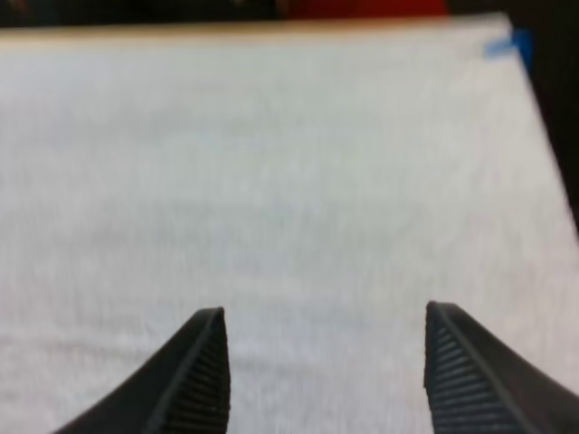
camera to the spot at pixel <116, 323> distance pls Close to 41.7 cm.
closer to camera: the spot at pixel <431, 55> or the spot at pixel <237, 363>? The spot at pixel <237, 363> is the nearer one.
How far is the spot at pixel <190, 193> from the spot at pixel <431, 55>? Somewhere around 31.6 cm.
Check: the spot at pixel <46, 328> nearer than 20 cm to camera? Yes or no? no
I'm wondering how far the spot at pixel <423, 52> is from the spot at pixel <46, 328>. About 47.5 cm.
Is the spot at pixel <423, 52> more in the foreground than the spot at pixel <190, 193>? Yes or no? no
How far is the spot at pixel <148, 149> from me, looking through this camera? 54.8 cm from the camera.
